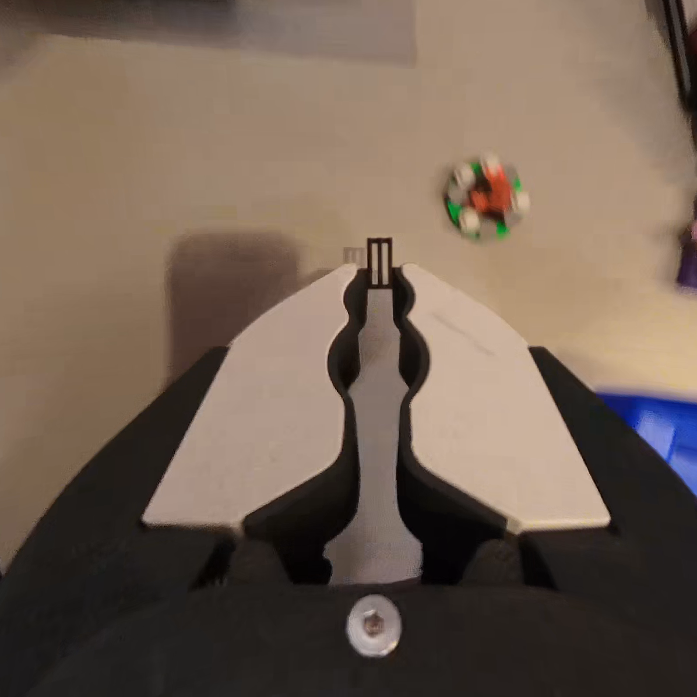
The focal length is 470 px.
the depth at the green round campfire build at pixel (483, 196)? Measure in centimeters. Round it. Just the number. 17
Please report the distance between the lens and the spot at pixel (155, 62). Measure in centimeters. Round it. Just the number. 18
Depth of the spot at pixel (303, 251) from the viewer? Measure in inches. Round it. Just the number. 7
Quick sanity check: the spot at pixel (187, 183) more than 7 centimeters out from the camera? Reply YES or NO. YES
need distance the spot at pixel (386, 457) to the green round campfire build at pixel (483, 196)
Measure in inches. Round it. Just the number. 4
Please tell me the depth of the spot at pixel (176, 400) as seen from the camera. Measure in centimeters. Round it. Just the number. 9
